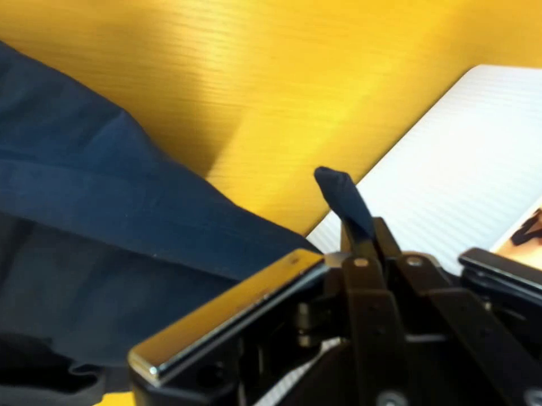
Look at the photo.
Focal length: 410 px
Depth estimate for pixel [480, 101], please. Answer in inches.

13.2 in

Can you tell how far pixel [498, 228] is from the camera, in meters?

0.250 m

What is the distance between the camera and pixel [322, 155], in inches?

14.6 in

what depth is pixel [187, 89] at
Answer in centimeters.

31.4 cm

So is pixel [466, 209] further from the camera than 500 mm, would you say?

no

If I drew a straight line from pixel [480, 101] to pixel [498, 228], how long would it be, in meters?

0.136 m

